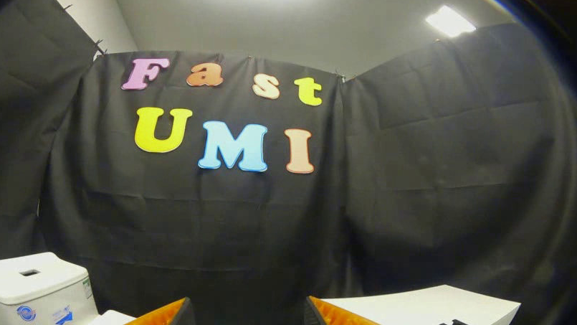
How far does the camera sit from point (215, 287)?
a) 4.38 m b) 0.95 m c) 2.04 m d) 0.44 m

b

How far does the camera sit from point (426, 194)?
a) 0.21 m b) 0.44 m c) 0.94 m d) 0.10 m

c

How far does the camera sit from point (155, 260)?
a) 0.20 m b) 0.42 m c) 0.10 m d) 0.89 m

d

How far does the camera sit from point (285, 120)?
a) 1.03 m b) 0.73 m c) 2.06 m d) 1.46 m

d

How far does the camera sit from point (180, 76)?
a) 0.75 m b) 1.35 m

b

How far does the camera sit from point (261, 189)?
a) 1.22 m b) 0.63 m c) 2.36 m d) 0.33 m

a

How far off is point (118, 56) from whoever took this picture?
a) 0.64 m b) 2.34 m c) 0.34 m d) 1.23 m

d

